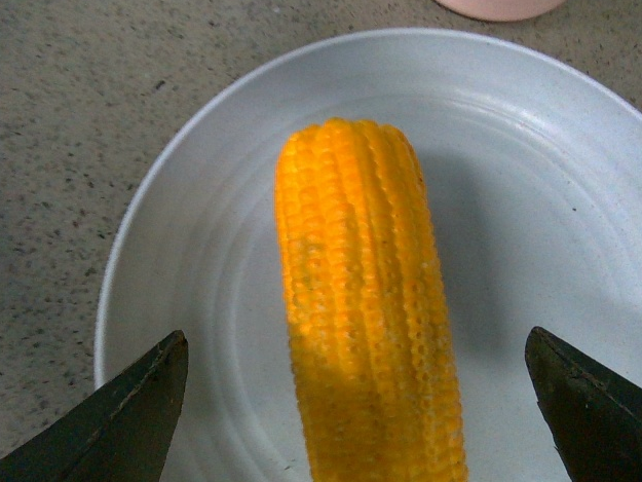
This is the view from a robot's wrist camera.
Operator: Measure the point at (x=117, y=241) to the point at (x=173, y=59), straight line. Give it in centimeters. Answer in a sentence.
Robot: The distance from the point at (x=117, y=241) to the point at (x=173, y=59) is 9.8 cm.
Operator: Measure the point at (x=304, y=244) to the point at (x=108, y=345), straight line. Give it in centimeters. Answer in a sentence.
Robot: The distance from the point at (x=304, y=244) to the point at (x=108, y=345) is 7.0 cm.
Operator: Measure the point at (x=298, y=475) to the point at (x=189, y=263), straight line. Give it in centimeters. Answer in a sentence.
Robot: The distance from the point at (x=298, y=475) to the point at (x=189, y=263) is 8.3 cm.
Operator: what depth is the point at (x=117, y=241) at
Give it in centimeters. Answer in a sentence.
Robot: In this image, the depth of the point at (x=117, y=241) is roughly 13.3 cm.
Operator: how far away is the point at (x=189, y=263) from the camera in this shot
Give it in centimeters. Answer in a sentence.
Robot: The distance from the camera to the point at (x=189, y=263) is 14.7 cm.
